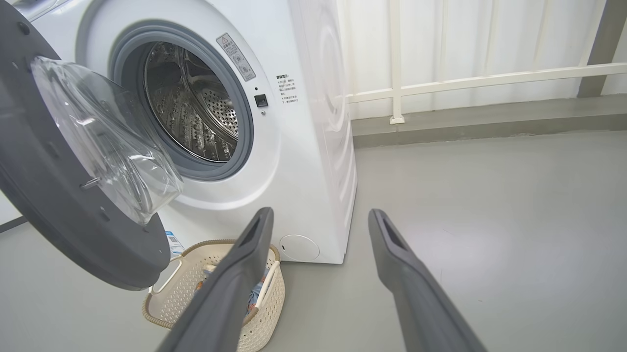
> How far into the scene is the white railing at 440,83, counting from the camera? Report lengths in millimetres. Roughly is fine.
1022
> Please report the distance between the lens and the point at 183,131. Report lengths in millimetres. Roughly is fine.
571
